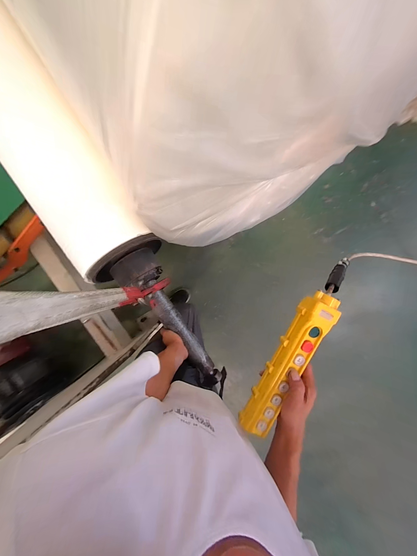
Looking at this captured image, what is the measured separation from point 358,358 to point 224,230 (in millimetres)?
1562

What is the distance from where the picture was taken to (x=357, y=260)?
157.6cm

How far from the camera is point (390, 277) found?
4.430ft

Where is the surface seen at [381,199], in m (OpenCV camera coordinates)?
(1.305, -0.593, 1.581)

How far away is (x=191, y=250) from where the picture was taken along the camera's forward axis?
146.4cm

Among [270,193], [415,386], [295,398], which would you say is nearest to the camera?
[295,398]

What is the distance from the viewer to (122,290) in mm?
408

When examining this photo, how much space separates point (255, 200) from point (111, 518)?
0.984 m

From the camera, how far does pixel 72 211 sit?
636 millimetres

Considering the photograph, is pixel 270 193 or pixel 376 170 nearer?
pixel 270 193

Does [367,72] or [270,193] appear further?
[270,193]

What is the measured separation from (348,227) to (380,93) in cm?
118.5

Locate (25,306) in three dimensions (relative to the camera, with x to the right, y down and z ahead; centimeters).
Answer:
(-16.2, 2.6, 18.6)

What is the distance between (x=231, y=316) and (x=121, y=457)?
4.787 feet

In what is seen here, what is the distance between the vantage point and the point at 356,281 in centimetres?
162.9

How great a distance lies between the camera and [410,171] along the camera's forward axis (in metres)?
1.381

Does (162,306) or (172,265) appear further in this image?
(172,265)

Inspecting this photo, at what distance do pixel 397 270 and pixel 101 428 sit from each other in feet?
5.557

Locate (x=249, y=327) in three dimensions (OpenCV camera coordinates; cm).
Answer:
(30.5, 36.7, 156.8)

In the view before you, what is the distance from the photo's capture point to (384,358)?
1477 mm

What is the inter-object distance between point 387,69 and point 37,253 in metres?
1.523

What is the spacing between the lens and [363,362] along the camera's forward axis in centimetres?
164.4

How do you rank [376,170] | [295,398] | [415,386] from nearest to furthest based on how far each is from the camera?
[295,398] < [415,386] < [376,170]
